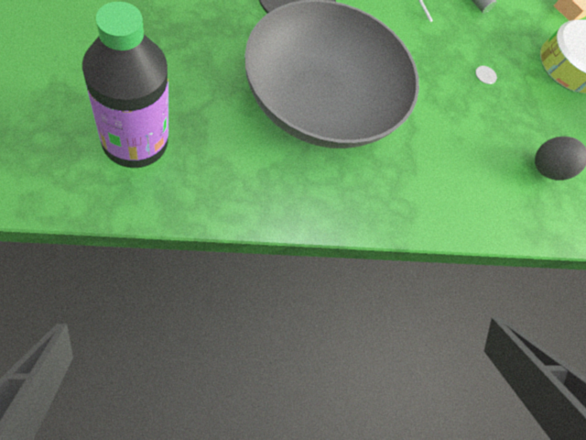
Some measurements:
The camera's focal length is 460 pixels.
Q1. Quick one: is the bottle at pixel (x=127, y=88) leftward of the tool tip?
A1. Yes.

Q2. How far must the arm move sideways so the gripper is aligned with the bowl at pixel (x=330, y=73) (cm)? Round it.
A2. About 9cm to the right.

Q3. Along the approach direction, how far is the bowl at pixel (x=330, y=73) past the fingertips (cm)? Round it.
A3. About 42cm along the axis.

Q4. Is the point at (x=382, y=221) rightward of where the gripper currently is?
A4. Yes.

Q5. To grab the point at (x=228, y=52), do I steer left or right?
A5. For the point at (x=228, y=52), it's left.

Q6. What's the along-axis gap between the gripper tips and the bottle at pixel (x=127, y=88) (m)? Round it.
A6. Around 0.24m forward.

